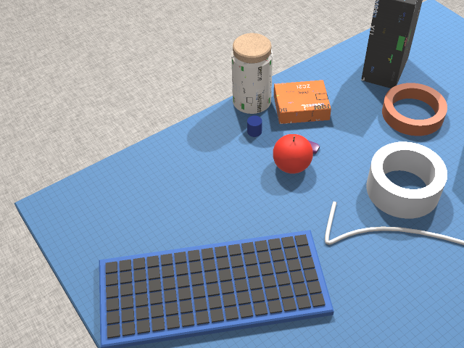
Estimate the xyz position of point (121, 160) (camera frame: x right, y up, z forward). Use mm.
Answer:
(-178, 22, 990)

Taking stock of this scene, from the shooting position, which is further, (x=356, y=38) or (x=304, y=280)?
(x=356, y=38)

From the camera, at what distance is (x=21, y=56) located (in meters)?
2.395

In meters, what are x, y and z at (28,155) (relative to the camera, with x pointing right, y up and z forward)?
(-0.681, 0.062, 2.060)

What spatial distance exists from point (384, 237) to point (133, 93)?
1.527m

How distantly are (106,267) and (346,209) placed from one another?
36.0cm

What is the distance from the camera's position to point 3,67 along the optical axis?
7.727 feet

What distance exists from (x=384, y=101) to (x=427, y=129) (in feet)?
0.275

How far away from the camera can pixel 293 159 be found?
923 mm

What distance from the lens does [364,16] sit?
2511 millimetres

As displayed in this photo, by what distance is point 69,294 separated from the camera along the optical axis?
836 mm

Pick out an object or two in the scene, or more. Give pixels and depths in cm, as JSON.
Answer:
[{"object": "keyboard", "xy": [210, 289], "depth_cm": 81.7}]

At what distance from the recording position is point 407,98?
1066mm

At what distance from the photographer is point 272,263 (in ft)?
2.768

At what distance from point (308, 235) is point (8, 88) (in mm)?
1740

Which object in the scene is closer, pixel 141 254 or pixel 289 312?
pixel 289 312

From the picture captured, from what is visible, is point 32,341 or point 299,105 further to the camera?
point 32,341

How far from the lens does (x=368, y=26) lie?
246.7 centimetres
